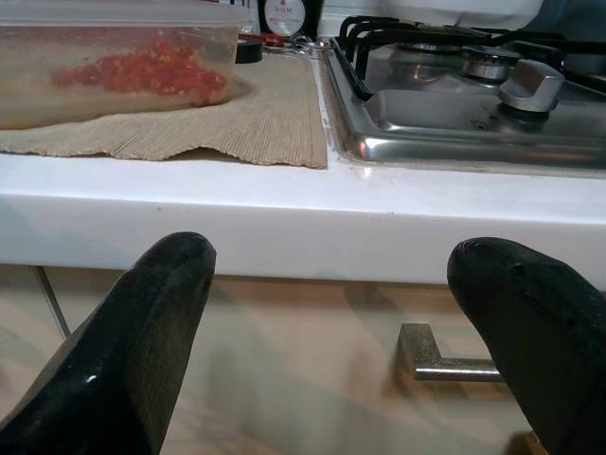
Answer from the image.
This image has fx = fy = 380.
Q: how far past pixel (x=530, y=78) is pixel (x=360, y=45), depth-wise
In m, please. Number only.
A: 0.119
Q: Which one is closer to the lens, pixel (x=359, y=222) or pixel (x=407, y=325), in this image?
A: pixel (x=359, y=222)
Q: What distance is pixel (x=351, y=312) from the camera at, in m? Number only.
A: 0.197
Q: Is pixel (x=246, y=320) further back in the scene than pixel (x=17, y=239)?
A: Yes.
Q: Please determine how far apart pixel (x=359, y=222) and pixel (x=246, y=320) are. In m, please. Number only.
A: 0.088
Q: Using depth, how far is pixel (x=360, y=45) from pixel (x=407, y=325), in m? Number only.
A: 0.240
